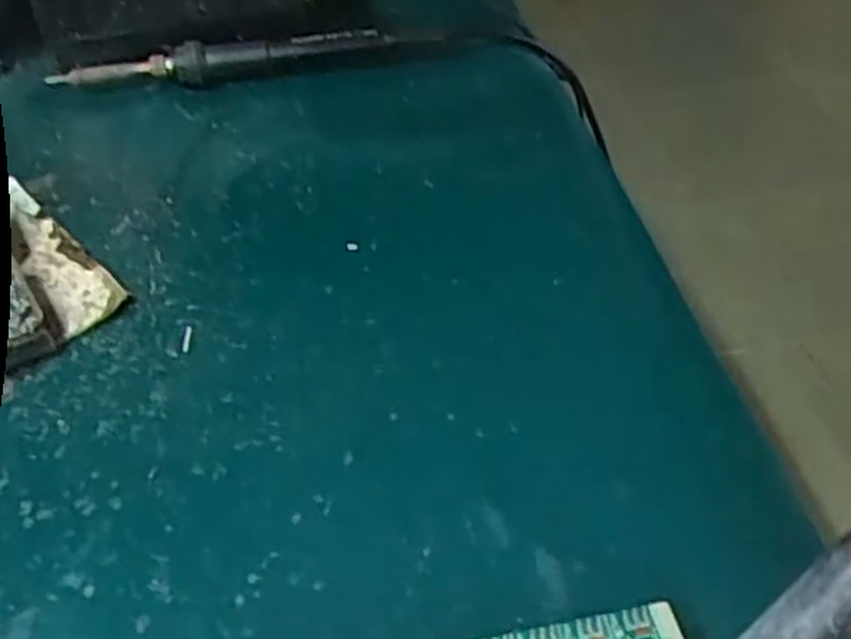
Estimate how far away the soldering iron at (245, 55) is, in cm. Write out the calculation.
Opposite edges: (46, 83), (439, 38)
Physical span across the line of sight ≈ 22.3 cm
Apparent span = √((439 − 46)² + (83 − 38)²) = 396 px
Focal length ≈ 880 px
Depth = focal length × physical span / apparent span = 880 × 22.3 / 396 = 49.6 cm
